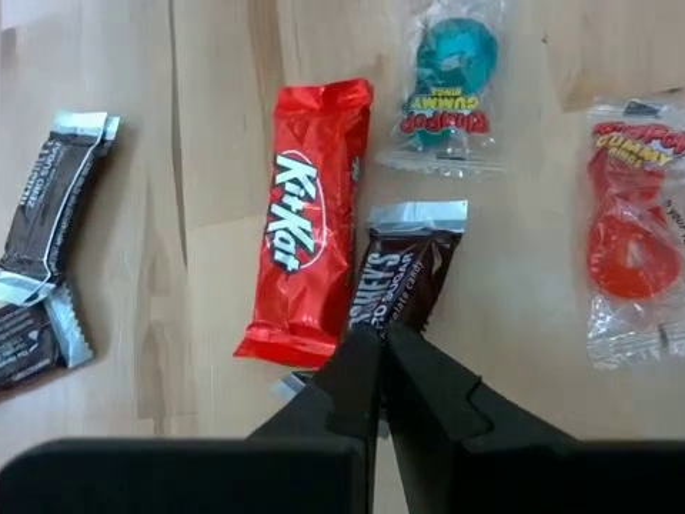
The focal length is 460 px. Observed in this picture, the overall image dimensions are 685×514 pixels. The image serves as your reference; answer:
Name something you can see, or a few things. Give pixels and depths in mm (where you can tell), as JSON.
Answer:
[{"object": "red KitKat bar", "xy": [304, 214], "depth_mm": 140}, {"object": "blue gummy sweet", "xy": [453, 79], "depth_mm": 150}, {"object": "red gummy ring", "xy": [644, 234]}]

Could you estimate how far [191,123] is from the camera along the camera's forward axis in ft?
0.569

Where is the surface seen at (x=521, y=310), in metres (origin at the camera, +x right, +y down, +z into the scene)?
(0.052, 0.016, 0.135)

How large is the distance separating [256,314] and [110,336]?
6.2cm

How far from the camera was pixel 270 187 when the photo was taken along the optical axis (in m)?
0.151

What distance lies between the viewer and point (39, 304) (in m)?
0.163

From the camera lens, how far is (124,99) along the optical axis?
0.183 m

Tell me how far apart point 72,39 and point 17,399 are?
0.148 m

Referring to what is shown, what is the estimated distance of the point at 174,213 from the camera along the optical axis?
0.168 meters

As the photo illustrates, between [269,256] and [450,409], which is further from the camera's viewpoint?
[269,256]

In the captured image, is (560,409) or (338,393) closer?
(338,393)

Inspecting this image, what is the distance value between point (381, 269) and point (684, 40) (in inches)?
4.48

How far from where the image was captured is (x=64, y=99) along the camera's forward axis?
190mm

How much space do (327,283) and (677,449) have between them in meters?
0.105

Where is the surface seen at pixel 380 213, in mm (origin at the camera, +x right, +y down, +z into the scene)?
(12, -13, 143)

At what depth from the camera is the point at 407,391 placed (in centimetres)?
8.0

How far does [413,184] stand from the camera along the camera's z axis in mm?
149

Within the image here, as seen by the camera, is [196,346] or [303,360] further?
[196,346]
